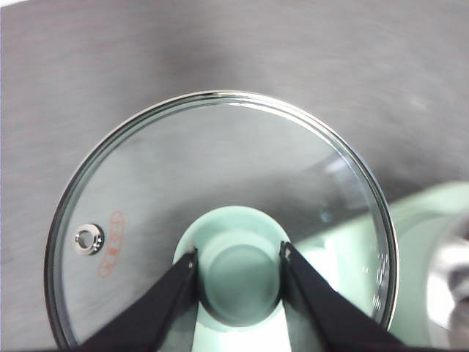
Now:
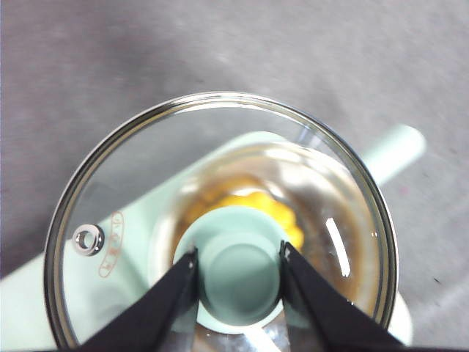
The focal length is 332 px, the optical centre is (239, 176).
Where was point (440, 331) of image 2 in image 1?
out of view
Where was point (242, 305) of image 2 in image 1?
moved
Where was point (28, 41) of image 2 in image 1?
[256, 61]
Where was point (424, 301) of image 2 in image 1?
out of view
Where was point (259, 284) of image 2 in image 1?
moved
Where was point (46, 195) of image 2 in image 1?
[251, 196]
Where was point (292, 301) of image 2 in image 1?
on the gripper
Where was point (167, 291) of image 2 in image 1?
on the gripper
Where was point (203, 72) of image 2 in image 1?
[401, 114]
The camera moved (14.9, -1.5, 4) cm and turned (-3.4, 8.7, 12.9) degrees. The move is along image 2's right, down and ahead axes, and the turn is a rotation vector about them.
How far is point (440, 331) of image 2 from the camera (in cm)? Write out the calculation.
In image 1: out of view, so can't triangulate
Estimated depth ≈ 37.5 cm
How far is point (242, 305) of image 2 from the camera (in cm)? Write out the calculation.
In image 1: it moved, so can't triangulate
Estimated depth ≈ 10.0 cm
